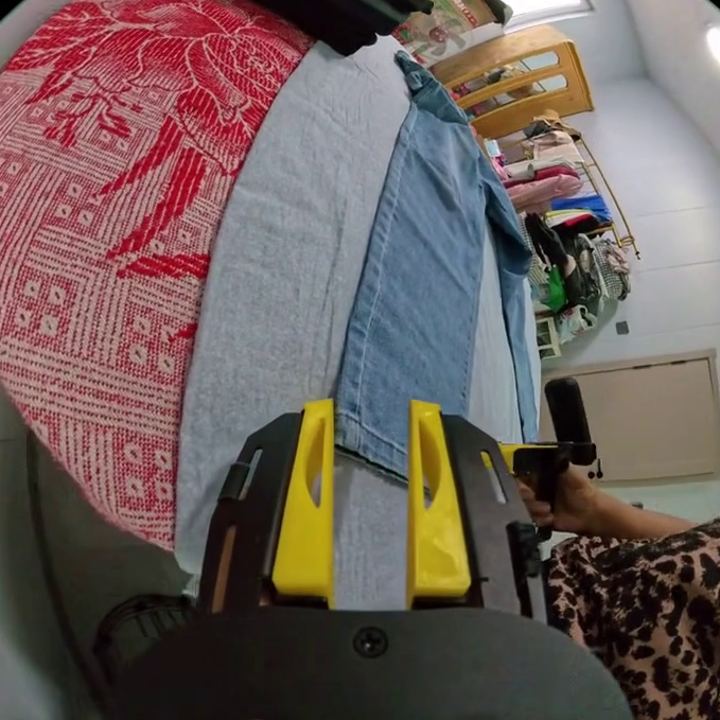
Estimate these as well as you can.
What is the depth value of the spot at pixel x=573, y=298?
Close to 2.066 m.

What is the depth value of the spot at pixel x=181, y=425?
Close to 0.141 m.

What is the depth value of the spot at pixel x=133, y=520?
Close to 0.110 m.

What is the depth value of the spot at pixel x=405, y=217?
Close to 0.368 m.

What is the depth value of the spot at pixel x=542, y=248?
Close to 1.818 m.

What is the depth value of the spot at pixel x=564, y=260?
Close to 1.841 m.

